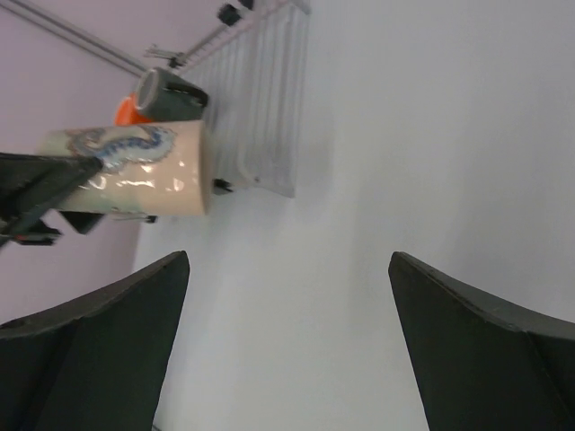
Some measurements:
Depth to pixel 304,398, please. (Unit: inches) Depth: 14.7 inches.
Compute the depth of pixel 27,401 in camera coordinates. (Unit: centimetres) 6.3 centimetres or so.
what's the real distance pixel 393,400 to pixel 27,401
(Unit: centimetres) They're about 30.8 centimetres apart.
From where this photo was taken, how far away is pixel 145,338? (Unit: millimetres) Roughly 106 millimetres.
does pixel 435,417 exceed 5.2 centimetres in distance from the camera Yep
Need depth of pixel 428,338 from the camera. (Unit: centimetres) Roughly 11.0 centimetres from the viewpoint.
